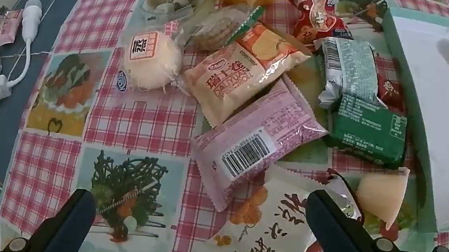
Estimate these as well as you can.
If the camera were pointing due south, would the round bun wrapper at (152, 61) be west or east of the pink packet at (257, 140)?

East

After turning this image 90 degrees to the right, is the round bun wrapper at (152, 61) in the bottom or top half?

Top

